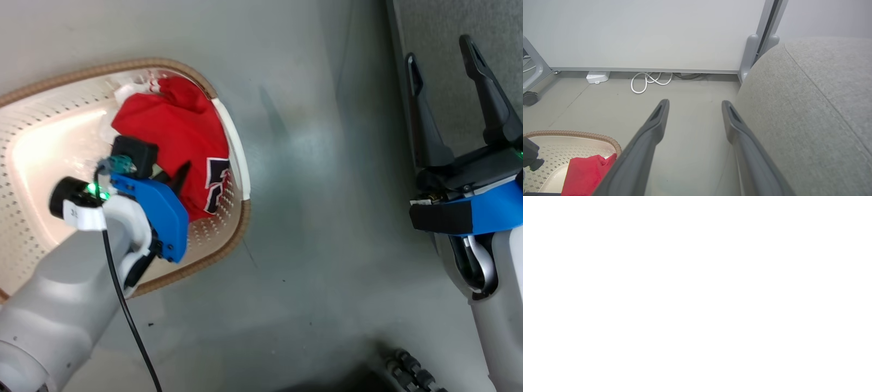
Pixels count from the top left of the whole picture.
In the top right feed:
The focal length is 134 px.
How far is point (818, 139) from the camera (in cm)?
11.7
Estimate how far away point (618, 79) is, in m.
0.683
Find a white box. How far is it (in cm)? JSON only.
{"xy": [597, 76], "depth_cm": 64.9}
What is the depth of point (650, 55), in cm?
56.8
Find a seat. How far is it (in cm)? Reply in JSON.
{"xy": [809, 108], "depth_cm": 13.6}
